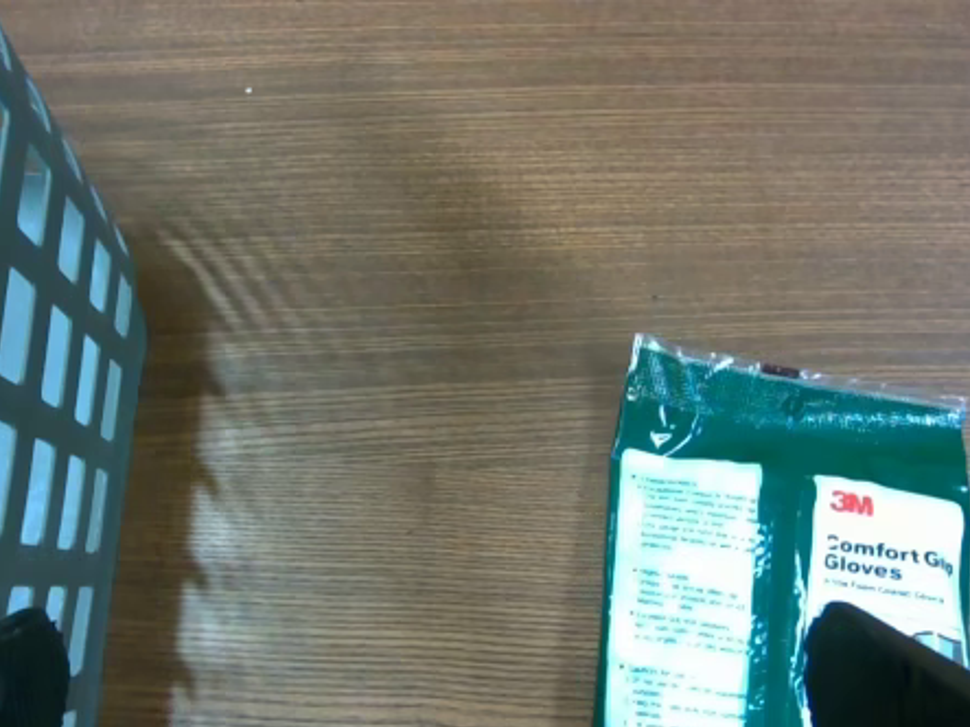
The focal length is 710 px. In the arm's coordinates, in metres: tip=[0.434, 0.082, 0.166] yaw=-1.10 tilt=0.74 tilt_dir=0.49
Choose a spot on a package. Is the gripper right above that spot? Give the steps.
Package: pixel (789, 511)
Going straight down, the gripper lands at: (444, 621)
Gap right in the picture ~ 0.127 m
Gap up in the picture ~ 0.040 m
Picture right, in the arm's axes = (cos(yaw), sin(yaw)) = (cos(-1.10), sin(-1.10)) = (0.454, -0.891)
Picture up, in the arm's axes = (-sin(yaw), cos(yaw)) = (0.891, 0.454)
Move = gap right * picture right + gap up * picture up = 0.127 * (0.454, -0.891) + 0.040 * (0.891, 0.454) = (0.093, -0.095) m
New position = tip + move = (0.434, 0.082) + (0.093, -0.095) = (0.527, -0.013) m
Distance to move = sqrt(0.093**2 + (-0.095)**2) = 0.133 m
Lined up (within 0.02 m)? 0.133 >= 0.02, so no
